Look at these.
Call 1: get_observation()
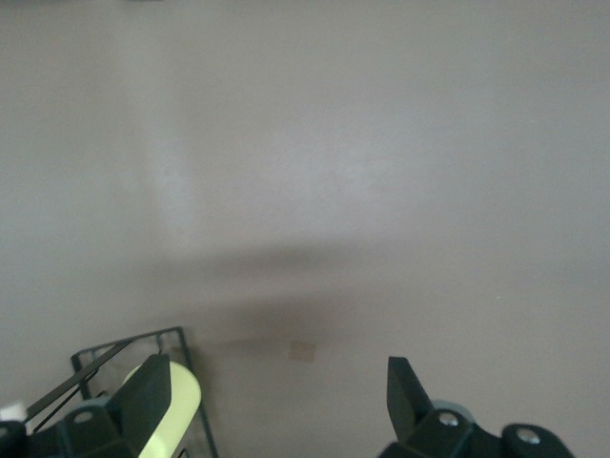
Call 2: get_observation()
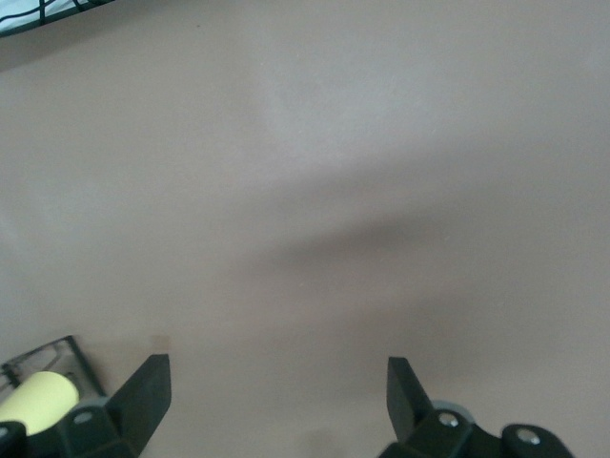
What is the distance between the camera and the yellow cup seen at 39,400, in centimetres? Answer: 46.9 centimetres
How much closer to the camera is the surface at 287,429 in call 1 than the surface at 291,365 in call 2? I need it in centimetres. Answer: 10.7 centimetres
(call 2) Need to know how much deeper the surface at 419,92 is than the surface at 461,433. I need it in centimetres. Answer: 35.3 centimetres
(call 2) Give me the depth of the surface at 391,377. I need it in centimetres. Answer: 14.2 centimetres
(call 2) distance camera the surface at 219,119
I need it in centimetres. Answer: 47.9 centimetres
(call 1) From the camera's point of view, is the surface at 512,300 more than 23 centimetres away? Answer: yes
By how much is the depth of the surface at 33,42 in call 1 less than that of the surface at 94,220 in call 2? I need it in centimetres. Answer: 11.1 centimetres
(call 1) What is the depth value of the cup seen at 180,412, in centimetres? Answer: 33.0 centimetres
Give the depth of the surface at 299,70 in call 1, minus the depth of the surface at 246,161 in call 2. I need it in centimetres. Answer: -7.2 centimetres
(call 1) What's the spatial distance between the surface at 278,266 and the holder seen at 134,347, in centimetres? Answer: 19.7 centimetres
